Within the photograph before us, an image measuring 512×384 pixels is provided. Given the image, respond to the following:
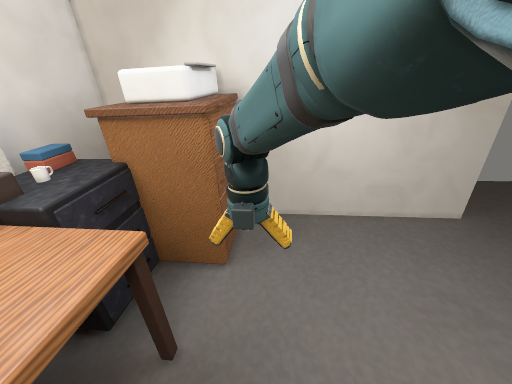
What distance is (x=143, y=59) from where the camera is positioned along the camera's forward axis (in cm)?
193.2

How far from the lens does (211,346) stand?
1.275m

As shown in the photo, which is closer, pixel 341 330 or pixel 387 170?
pixel 341 330

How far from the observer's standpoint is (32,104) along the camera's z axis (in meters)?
1.563

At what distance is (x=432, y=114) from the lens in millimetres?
1838

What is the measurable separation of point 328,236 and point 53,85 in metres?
2.525

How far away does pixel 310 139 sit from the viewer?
2.056 meters

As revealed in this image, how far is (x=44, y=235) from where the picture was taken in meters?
0.936

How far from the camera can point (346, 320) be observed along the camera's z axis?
4.488 feet

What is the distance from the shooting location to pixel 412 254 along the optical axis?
182.3cm

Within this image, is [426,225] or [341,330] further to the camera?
[426,225]

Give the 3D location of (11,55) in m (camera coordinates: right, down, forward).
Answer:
(-1.556, -0.869, 1.442)

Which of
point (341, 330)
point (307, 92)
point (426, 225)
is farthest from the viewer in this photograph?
point (426, 225)

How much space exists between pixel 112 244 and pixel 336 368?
1216 mm

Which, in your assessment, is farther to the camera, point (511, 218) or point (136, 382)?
point (511, 218)

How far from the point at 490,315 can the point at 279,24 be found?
7.752 feet

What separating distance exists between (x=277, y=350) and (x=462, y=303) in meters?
1.210

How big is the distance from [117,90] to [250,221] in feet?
7.768

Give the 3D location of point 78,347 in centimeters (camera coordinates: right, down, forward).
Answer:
(-102.5, 89.8, 130.8)

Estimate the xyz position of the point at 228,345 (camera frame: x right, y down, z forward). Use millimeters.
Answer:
(-155, 864, 1275)

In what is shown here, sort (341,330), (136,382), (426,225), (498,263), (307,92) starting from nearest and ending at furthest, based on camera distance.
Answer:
(307,92) < (136,382) < (341,330) < (498,263) < (426,225)

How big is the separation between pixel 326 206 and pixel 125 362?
1979mm

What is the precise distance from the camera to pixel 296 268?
5.755ft
